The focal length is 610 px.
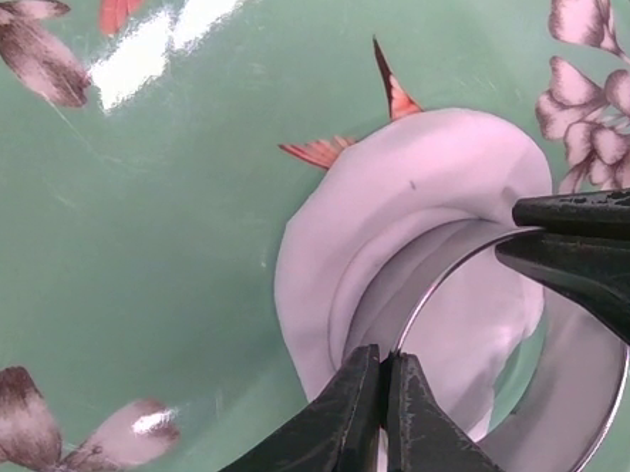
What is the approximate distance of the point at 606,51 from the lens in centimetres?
19.9

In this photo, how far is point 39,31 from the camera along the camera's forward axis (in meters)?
0.139

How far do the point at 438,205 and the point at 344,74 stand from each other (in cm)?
4.5

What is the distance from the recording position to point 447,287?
7.16 inches

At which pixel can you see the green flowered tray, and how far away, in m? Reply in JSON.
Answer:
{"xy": [91, 205], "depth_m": 0.148}

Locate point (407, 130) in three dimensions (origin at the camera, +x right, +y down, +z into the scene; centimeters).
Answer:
(2.6, -2.9, 16.9)

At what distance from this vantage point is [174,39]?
14.9cm

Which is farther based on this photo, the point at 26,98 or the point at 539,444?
the point at 539,444

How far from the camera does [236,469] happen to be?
8.1 centimetres

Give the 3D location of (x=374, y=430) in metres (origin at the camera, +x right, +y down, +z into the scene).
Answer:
(0.012, 0.038, 0.117)

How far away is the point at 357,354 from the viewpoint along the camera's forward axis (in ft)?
0.449

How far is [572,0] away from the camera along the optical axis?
7.47 inches

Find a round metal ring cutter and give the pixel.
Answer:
(582, 411)

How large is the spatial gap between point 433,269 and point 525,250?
0.026m

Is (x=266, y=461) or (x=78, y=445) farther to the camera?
(x=78, y=445)

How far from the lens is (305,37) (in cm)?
16.0

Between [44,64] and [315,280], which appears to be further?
[315,280]

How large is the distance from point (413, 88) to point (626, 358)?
0.107 metres

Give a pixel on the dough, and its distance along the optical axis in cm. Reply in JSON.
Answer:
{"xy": [404, 191], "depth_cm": 16.9}

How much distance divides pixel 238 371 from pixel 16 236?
61 mm
